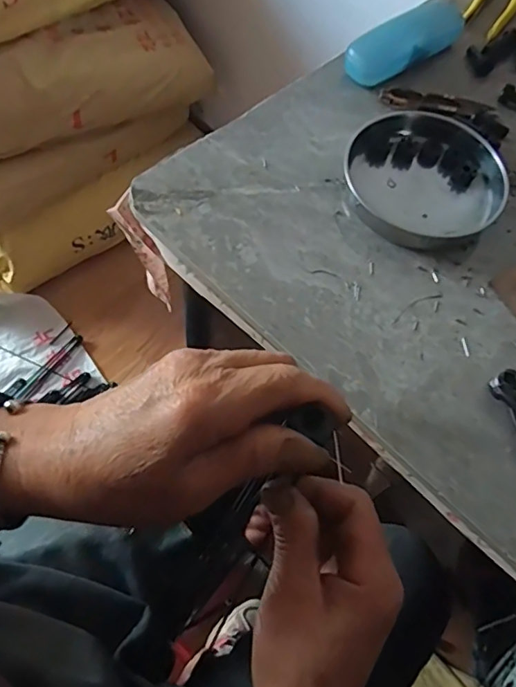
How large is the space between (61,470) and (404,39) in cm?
54.8

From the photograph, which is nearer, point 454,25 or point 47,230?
point 454,25

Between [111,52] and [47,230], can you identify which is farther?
[47,230]

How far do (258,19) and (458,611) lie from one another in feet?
4.68

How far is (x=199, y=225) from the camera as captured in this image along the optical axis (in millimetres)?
460

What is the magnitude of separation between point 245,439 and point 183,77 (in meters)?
1.17

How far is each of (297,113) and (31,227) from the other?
34.08 inches

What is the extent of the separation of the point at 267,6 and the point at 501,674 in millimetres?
1585

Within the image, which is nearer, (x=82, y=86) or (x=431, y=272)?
(x=431, y=272)

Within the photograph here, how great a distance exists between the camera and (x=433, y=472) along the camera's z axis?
1.243 ft

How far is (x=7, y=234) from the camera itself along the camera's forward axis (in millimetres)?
1180

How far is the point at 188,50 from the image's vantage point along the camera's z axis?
47.49 inches

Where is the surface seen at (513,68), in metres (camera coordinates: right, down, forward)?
(0.285, -0.307, 0.606)

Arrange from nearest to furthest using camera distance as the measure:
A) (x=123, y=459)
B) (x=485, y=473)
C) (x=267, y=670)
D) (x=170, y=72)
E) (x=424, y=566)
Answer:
1. (x=123, y=459)
2. (x=267, y=670)
3. (x=485, y=473)
4. (x=424, y=566)
5. (x=170, y=72)

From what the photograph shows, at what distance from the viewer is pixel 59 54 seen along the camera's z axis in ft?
3.30

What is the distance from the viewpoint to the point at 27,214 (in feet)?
3.86

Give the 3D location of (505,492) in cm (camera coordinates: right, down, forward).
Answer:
(17.3, 10.4, 37.5)

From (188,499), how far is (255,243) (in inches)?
10.89

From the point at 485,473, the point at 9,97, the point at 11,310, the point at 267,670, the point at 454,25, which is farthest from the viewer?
the point at 11,310

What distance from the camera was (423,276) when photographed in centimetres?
45.5

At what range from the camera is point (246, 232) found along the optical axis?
0.46m

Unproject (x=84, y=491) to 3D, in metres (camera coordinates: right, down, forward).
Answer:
(-0.069, 0.059, 0.214)

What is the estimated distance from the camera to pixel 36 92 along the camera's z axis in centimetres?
100.9
